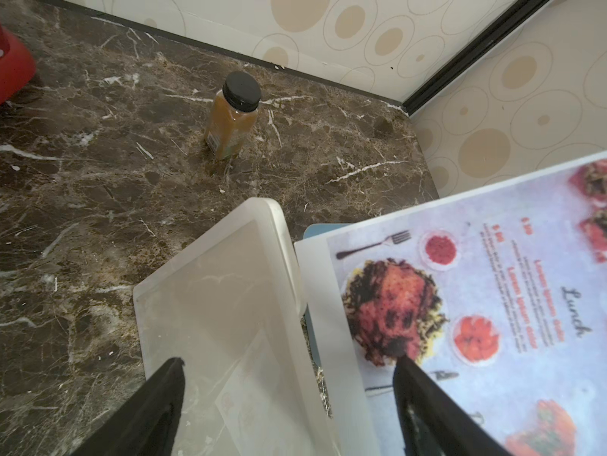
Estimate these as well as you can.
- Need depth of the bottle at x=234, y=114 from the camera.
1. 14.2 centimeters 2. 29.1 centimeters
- 2.
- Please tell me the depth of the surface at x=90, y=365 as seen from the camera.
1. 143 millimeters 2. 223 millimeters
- 2.
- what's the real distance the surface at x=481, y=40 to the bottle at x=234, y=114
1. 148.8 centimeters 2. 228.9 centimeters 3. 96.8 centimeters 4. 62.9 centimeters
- 4.
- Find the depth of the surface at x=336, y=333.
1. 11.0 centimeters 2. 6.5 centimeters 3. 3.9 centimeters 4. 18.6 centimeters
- 1.
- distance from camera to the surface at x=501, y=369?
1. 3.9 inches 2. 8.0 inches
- 1.
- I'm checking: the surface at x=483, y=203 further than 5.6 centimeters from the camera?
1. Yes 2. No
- 1.
